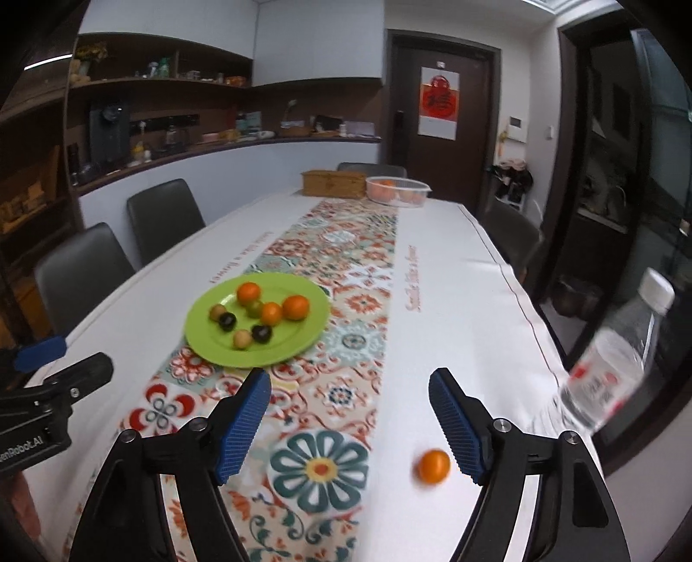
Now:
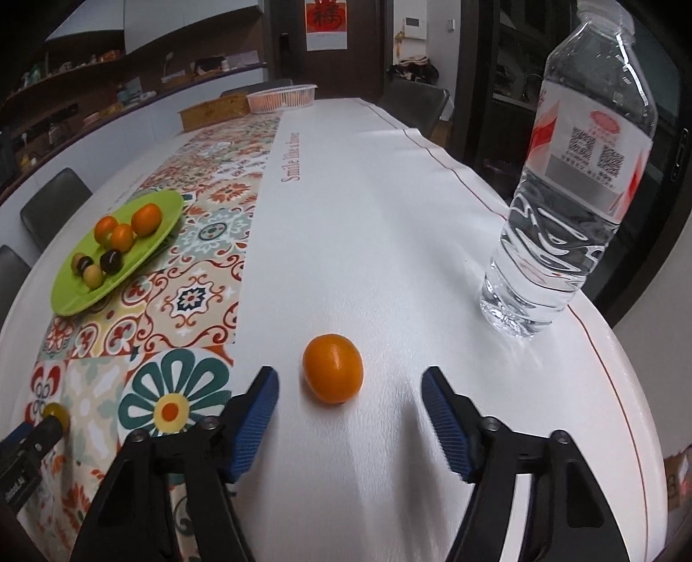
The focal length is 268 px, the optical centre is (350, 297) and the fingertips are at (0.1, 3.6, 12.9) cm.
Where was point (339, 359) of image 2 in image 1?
[442, 463]
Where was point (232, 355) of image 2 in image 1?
[371, 444]
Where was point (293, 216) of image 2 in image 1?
[416, 350]
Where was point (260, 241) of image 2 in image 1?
[392, 365]
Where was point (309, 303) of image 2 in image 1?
[424, 422]
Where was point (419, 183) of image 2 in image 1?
[506, 336]
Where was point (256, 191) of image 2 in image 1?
[386, 313]
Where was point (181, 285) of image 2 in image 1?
[330, 380]
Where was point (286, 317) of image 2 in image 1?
[409, 429]
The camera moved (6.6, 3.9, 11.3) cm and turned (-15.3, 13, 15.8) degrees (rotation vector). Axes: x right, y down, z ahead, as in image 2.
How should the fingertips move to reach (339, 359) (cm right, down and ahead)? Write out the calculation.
Match in image 1: (442, 463)
Lens distortion: too large to triangulate
Depth by eye ≈ 12.1 cm
Right of the camera = (x - centre x) * depth / focal length = (339 - 350) * 12.1 / 268 = -0.5 cm
Down from the camera = (y - centre y) * depth / focal length = (359 - 297) * 12.1 / 268 = 2.8 cm
Offset = (right, down, depth) - fingertips = (-0.5, 2.8, 12.1) - (0.1, 3.6, 12.9) = (-0.6, -0.8, -0.8) cm
Between the fingers? yes
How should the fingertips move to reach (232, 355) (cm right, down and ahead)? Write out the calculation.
Match in image 1: (371, 444)
Lens distortion: too large to triangulate
Depth by eye ≈ 14.9 cm
Right of the camera ≈ -7.1 cm
Down from the camera ≈ 3.5 cm
Offset = (right, down, depth) - fingertips = (-7.1, 3.5, 14.9) - (0.1, 3.6, 12.9) = (-7.2, -0.1, 2.0) cm
Between the fingers? no
